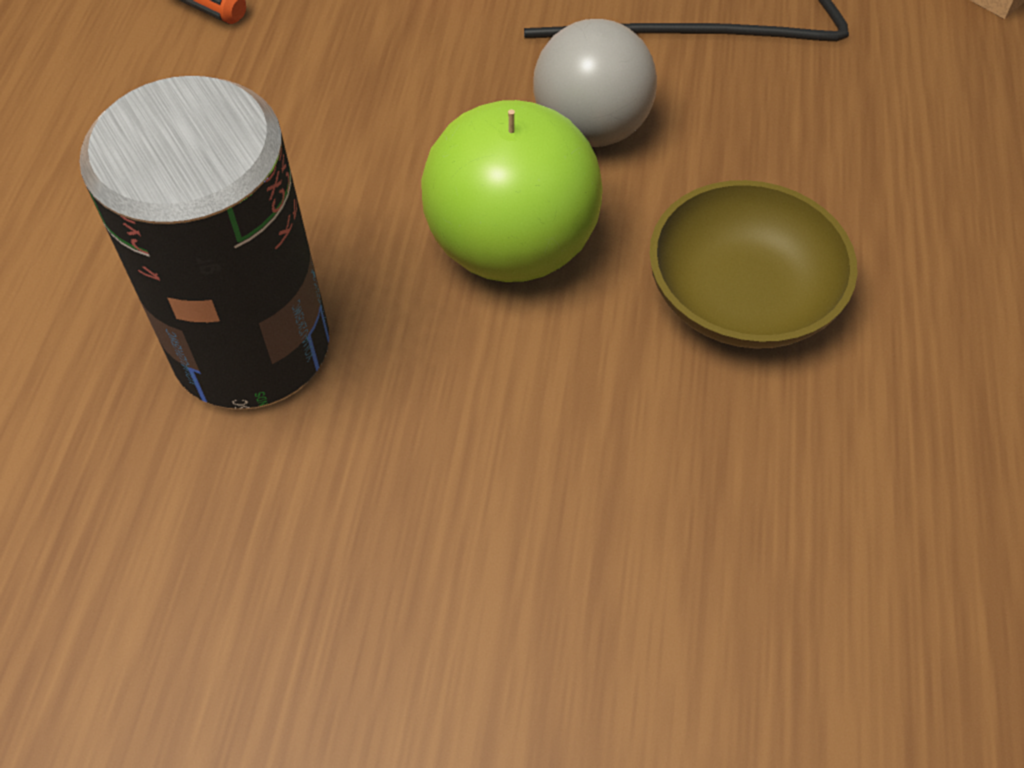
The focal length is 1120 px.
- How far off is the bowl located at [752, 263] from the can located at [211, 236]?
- They're about 23.8 cm apart.
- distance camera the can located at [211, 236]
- 36.3 cm.
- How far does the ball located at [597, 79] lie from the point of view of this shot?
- 48.7 cm or so.
